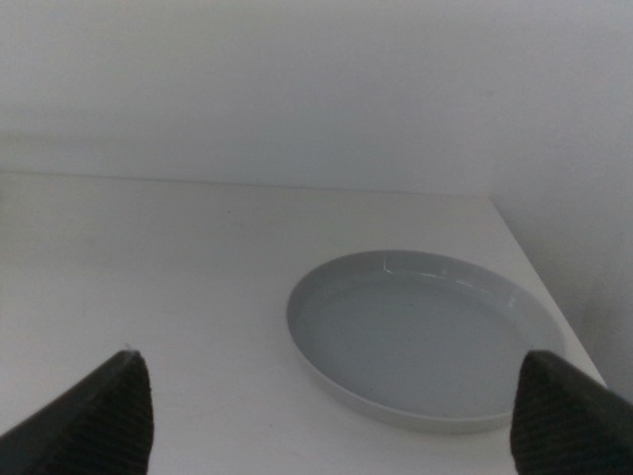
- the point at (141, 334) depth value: 39.9 centimetres
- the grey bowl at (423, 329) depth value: 42.4 centimetres
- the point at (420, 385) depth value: 37.3 centimetres
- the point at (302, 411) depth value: 35.2 centimetres
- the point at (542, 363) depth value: 10.9 centimetres
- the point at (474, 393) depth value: 37.1 centimetres
